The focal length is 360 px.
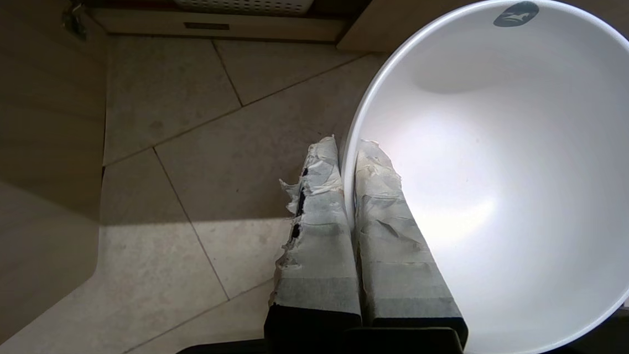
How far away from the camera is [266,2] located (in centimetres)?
55.6

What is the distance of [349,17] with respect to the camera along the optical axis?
0.605 metres

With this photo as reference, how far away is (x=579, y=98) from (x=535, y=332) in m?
0.080

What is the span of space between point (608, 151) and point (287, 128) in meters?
0.622

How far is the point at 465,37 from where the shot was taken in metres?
0.108

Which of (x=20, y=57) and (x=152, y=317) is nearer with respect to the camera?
(x=20, y=57)

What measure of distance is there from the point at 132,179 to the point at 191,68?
237 mm

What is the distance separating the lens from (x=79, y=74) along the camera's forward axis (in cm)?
51.6

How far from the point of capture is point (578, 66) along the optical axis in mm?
114

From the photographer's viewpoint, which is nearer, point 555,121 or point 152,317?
point 555,121

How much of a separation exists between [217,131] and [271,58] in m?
0.178

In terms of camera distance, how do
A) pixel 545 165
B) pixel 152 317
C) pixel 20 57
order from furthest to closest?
pixel 152 317
pixel 20 57
pixel 545 165

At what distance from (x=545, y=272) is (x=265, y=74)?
2.128ft

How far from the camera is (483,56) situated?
4.67 inches

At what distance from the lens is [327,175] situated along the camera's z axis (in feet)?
0.316

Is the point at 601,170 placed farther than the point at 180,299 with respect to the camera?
No

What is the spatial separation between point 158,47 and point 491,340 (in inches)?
28.17

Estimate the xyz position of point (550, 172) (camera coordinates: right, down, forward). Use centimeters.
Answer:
(9.2, -0.2, 13.9)

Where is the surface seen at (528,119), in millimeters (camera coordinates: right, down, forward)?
(82, -22, 137)

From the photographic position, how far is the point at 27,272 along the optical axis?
1.406ft

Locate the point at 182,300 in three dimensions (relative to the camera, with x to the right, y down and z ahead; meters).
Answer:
(-0.255, 0.238, 0.691)

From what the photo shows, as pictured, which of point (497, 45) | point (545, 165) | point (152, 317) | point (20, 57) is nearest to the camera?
point (497, 45)

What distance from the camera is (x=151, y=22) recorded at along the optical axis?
1.892 feet
